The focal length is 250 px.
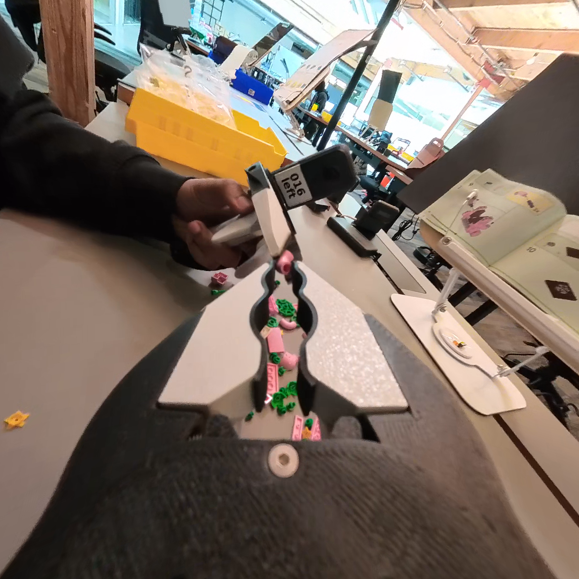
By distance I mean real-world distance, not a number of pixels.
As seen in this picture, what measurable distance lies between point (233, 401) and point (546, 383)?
7.980 feet

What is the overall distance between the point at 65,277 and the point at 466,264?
0.46 metres

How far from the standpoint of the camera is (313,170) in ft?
0.85

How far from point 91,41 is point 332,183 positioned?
6.498 ft

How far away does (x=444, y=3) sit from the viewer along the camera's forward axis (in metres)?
4.85

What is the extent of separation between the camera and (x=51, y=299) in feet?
0.68

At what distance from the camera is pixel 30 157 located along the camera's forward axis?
242 millimetres

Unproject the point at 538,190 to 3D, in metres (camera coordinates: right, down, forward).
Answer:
(0.314, -0.125, 0.323)

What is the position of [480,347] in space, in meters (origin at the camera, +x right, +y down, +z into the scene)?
(0.359, 0.108, 0.486)

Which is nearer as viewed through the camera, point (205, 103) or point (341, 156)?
point (341, 156)

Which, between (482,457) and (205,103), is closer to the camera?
(482,457)

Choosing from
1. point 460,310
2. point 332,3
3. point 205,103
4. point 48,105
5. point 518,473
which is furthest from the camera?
point 332,3

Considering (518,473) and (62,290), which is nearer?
(62,290)

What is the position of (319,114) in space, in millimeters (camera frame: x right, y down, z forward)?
(501, -2902, 4159)

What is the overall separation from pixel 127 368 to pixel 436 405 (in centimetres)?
21.2

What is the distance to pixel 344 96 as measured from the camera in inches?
58.22

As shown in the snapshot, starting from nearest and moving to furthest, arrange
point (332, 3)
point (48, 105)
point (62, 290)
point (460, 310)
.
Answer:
point (62, 290), point (48, 105), point (460, 310), point (332, 3)

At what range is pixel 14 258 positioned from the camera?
0.22 meters

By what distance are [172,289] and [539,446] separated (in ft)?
1.70

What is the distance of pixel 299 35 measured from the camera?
192.36 inches

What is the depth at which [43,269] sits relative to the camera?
8.75 inches

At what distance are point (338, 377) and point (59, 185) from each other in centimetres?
33.6

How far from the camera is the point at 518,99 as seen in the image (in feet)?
1.27
